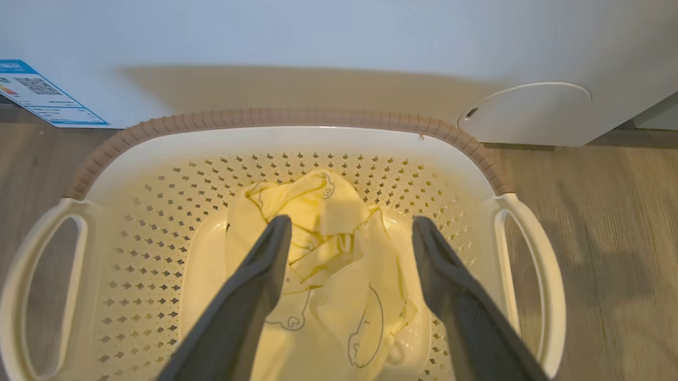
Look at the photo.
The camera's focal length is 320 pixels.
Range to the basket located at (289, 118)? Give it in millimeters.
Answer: 233 mm from the camera.
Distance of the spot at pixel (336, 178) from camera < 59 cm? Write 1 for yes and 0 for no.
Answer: 1
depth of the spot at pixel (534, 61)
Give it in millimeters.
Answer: It's about 206 mm away.
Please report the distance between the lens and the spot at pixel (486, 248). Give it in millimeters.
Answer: Looks like 215 mm.
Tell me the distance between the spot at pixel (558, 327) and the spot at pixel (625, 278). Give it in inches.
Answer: Close to 11.9 in.
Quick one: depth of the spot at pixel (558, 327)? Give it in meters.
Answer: 0.158 m from the camera.
